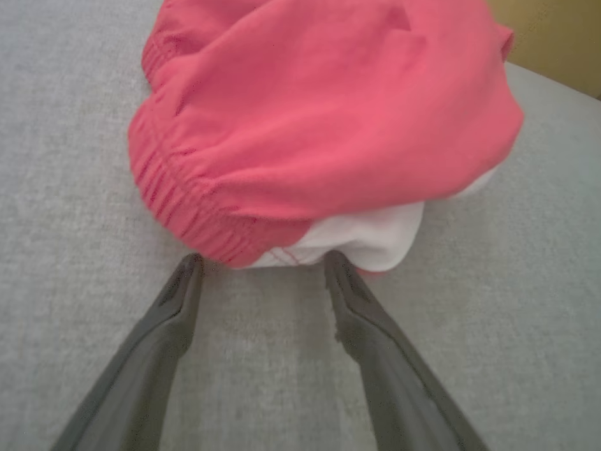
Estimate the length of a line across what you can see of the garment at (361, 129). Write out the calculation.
Actual size ≈ 12.4 cm
Edges: (129, 129), (519, 129)
Apparent size = 519 − 129 = 390 px
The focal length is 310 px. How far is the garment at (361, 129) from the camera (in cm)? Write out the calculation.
Distance from the camera = focal length × actual size / apparent size = 310 × 12.4 / 390 = 9.9 cm
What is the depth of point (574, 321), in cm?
14.0
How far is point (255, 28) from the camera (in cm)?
9.5
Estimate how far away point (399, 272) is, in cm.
12.6
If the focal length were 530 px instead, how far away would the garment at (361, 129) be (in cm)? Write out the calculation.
Distance from the camera = focal length × actual size / apparent size = 530 × 12.4 / 390 = 16.9 cm
